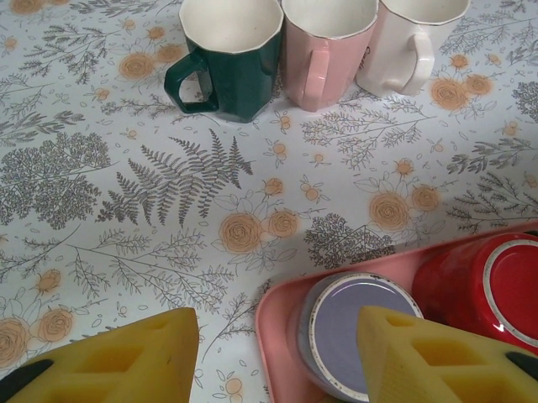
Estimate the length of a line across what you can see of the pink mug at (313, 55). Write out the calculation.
True size: about 7.1 cm
Endpoints: (283, 55), (362, 55)
Size in the image = 362 - 283 = 79 px
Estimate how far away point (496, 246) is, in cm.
22.2
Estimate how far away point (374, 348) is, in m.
0.080
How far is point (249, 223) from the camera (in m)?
0.314
